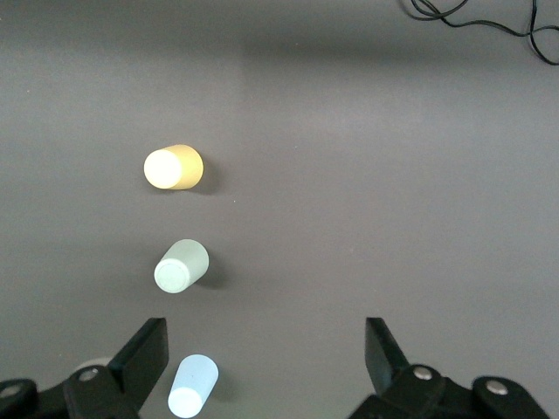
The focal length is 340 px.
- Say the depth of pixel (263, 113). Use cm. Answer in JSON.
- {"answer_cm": 55.9}
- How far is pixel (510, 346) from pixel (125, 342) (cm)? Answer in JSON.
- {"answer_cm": 72.1}
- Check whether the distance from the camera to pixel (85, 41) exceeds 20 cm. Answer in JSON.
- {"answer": true}
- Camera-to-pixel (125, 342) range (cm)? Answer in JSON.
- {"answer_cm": 63.5}
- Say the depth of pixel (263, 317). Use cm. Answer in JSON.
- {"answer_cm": 62.1}
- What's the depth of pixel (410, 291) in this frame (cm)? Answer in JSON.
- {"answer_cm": 60.7}
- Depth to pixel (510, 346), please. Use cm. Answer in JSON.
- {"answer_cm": 62.2}
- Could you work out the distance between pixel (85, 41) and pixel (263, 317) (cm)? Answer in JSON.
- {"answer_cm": 55.7}
